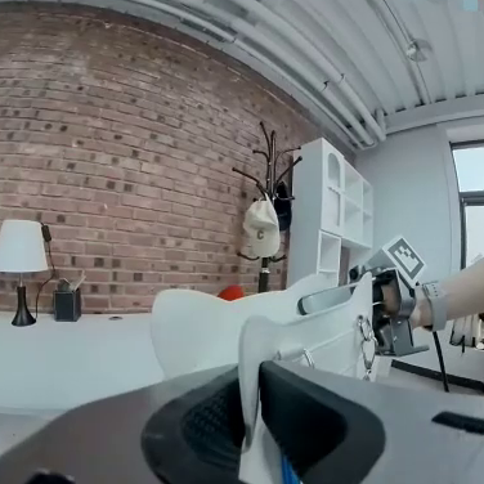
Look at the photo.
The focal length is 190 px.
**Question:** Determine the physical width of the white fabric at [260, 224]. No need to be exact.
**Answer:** 0.16 meters

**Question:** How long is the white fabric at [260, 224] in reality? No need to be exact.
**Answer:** 0.26 meters

